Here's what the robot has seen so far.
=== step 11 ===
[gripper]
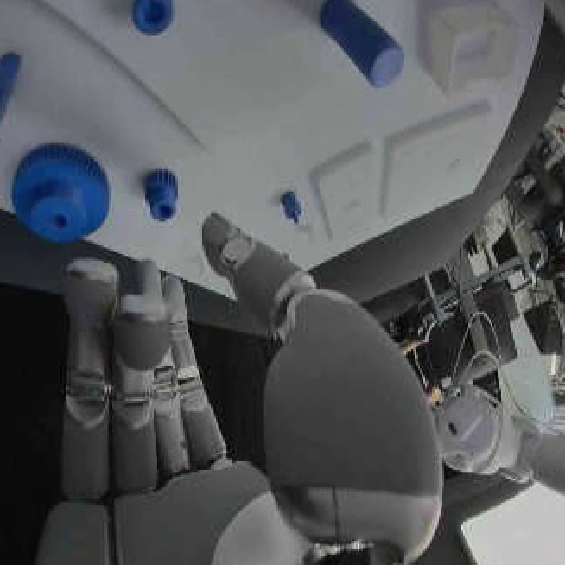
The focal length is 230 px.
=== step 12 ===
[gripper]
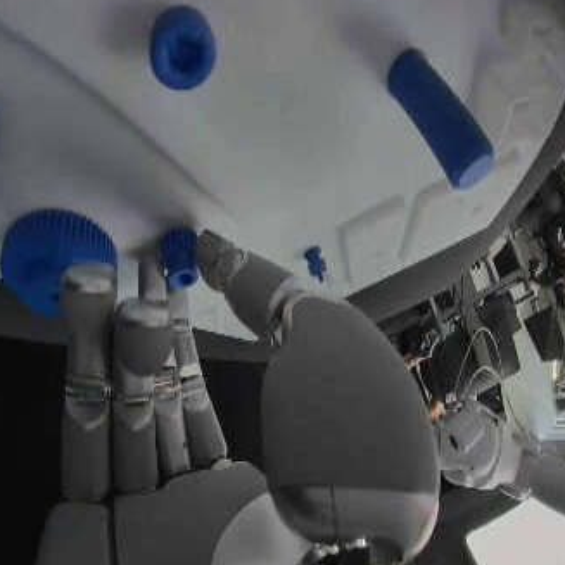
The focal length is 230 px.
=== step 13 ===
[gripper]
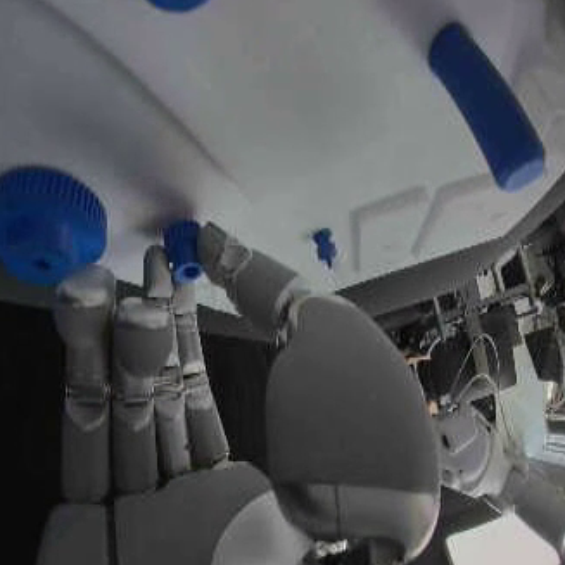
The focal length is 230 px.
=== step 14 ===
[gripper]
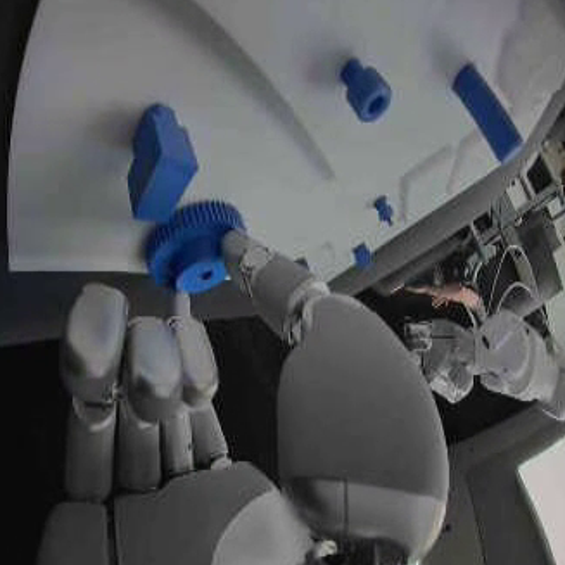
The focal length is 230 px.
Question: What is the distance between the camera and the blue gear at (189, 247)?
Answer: about 11.1cm

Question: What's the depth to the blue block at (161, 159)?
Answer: about 5.2cm

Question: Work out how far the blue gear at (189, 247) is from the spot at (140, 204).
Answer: about 5.3cm

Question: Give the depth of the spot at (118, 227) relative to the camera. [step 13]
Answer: about 10.1cm

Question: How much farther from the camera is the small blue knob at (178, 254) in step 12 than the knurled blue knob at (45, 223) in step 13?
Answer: 4.9cm

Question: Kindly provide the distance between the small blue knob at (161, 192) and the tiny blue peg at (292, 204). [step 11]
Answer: about 10.4cm

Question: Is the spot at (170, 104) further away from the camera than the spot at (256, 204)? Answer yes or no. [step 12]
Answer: no

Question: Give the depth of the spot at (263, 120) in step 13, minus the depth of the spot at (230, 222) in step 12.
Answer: -5.1cm

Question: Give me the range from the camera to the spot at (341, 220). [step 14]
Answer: about 21.2cm

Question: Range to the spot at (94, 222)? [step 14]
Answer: about 8.0cm

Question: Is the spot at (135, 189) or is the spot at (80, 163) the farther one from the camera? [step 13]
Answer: the spot at (135, 189)

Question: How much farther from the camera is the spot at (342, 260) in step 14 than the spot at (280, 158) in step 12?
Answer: 23.6cm

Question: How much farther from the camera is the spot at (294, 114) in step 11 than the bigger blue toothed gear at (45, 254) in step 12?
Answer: 6.7cm

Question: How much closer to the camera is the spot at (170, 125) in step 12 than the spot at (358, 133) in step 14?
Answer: 5.0cm

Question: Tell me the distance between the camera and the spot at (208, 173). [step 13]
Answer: about 9.7cm

